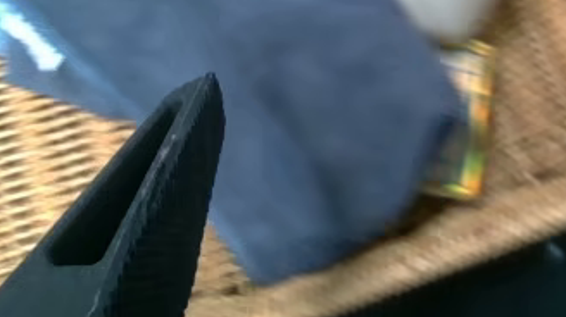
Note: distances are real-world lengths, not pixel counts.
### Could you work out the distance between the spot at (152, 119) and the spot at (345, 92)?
7.2cm

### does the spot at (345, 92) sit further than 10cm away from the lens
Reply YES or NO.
YES

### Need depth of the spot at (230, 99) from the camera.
19.4cm

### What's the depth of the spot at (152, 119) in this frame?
10.8cm

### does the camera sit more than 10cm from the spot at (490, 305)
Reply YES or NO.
YES

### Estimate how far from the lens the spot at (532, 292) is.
22.7cm

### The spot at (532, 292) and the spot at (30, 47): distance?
22.1cm

